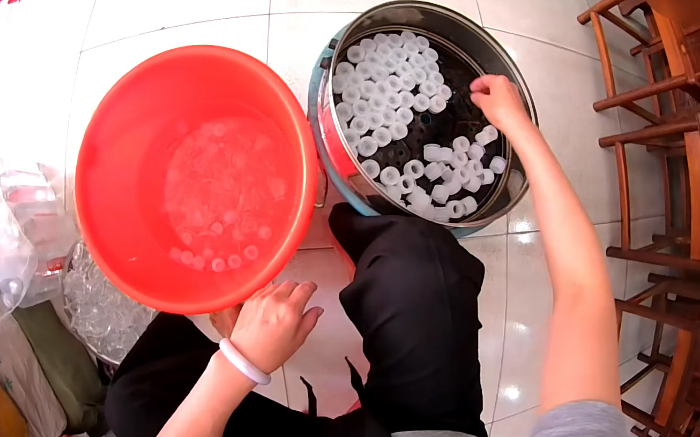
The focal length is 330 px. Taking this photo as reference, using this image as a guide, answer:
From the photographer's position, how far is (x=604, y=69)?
28.46 inches

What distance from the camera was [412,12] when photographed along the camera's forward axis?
1.484ft

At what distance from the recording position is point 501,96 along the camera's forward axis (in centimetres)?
36.5

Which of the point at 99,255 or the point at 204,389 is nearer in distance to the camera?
the point at 204,389

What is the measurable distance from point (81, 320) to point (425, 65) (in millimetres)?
842

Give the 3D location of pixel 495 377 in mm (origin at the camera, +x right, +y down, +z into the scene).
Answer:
(408, 449, 784)

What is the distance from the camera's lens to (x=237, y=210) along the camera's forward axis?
23.45 inches

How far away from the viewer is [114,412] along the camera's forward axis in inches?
9.61

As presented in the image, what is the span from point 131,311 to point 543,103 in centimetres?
114.9

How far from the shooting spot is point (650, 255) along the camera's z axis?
66.3 centimetres

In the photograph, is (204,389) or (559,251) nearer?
(204,389)

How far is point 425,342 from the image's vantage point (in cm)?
29.3

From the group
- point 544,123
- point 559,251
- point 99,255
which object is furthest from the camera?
point 544,123

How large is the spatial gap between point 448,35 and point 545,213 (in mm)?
317

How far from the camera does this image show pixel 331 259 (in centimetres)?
75.6

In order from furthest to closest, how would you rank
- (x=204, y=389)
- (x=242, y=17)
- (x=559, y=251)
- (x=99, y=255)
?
(x=242, y=17) → (x=99, y=255) → (x=559, y=251) → (x=204, y=389)

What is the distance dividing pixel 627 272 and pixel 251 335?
4.042ft

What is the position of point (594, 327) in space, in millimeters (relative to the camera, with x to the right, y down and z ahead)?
(217, 97, 221)

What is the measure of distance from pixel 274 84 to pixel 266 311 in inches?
10.84

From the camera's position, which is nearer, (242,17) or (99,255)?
(99,255)

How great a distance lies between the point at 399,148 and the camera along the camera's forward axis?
444 mm

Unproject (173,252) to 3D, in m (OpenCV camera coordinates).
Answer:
(-0.316, 0.062, 0.527)

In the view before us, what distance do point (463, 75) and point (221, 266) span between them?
1.701 ft
